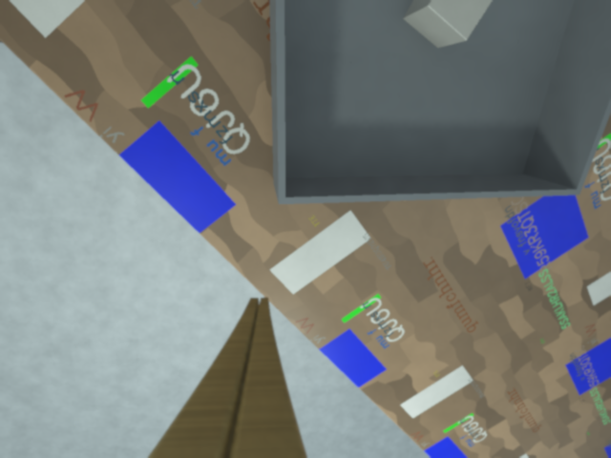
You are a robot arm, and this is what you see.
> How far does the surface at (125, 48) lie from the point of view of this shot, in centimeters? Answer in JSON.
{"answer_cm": 23.9}
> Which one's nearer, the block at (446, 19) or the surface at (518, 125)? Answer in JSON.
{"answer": "block at (446, 19)"}
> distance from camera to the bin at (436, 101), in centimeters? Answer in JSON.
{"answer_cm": 28.9}
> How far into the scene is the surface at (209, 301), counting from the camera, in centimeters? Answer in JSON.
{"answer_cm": 108.2}
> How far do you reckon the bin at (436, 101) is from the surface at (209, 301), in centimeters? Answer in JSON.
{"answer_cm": 98.8}
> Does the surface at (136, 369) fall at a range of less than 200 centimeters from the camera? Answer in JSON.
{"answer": true}
